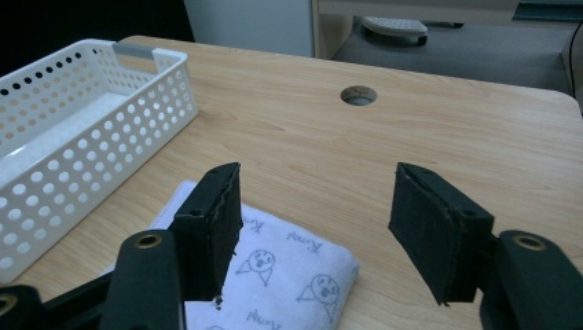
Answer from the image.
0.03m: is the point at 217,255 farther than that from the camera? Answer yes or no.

Yes.

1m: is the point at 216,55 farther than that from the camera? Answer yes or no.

No.

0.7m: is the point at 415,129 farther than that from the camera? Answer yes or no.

No.

